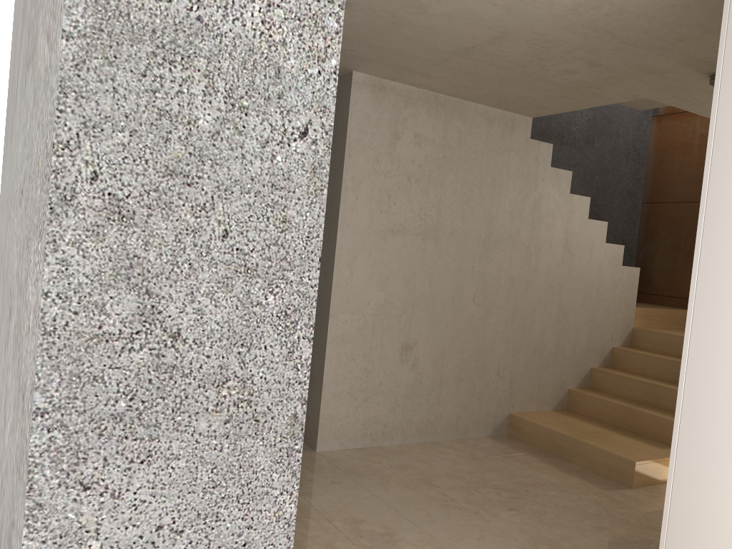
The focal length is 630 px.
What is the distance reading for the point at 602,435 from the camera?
15.2ft

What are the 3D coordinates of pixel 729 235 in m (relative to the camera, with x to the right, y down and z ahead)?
(1.17, -0.13, 2.03)

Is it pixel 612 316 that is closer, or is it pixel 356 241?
pixel 356 241

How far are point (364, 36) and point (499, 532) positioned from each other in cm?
268

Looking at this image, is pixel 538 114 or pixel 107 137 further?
pixel 538 114

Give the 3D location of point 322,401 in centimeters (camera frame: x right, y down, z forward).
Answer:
(-29, 84, 418)

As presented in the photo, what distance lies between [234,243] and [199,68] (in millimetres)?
128

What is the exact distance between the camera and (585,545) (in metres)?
3.17

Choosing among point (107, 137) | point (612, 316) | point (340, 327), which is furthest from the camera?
point (612, 316)

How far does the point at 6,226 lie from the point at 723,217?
2.12 metres

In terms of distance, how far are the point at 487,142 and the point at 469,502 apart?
2.55 meters

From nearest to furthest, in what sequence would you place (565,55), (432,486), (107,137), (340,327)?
(107,137) → (565,55) → (432,486) → (340,327)

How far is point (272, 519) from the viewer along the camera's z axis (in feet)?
1.68

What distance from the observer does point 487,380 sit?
16.1 ft

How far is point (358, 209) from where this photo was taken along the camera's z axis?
4.19m

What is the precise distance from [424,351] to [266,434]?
13.5 ft

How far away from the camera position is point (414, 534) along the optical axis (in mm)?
3098

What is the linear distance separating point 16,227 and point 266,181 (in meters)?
0.63

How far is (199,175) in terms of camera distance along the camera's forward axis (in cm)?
46

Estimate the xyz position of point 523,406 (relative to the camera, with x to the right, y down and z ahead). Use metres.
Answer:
(1.27, 1.06, 5.12)

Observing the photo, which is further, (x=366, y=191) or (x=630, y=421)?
(x=630, y=421)

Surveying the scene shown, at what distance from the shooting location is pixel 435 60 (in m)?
3.70

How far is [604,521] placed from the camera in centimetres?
349
